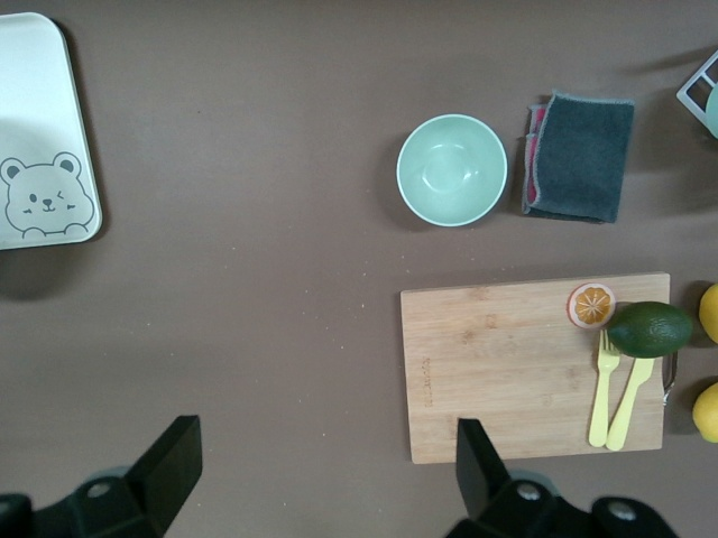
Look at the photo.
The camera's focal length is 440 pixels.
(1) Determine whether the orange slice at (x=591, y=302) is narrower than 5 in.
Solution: Yes
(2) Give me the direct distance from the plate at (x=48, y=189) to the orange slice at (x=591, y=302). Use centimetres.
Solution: Approximately 69.1 cm
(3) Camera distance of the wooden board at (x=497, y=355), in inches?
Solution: Approximately 21.6 in
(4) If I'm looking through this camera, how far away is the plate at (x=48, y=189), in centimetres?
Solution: Approximately 54.2 cm
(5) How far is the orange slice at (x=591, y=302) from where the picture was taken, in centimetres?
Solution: Approximately 52.9 cm
